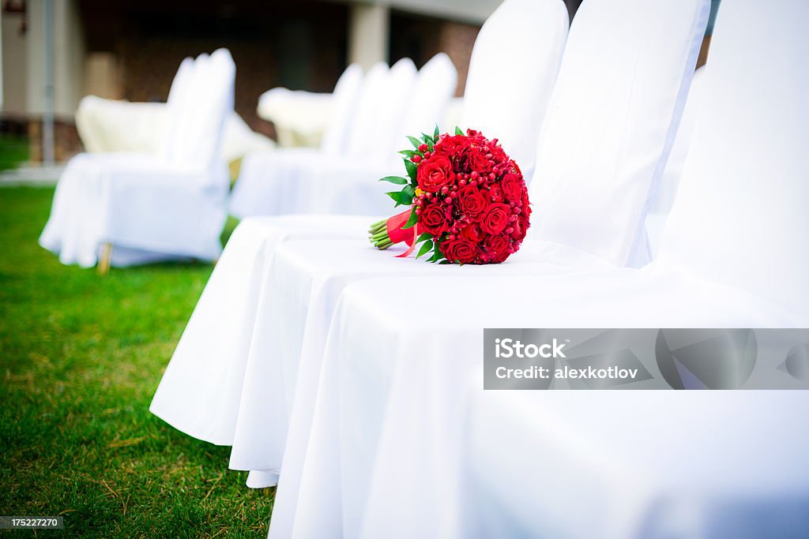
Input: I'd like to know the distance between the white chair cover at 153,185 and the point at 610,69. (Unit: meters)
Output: Around 2.15 m
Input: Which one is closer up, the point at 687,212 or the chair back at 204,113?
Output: The point at 687,212
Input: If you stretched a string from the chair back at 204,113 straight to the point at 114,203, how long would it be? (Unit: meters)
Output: Around 0.50 m
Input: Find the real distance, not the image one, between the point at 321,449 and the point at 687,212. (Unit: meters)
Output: Around 0.87 m
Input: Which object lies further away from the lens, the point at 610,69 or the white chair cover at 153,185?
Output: The white chair cover at 153,185
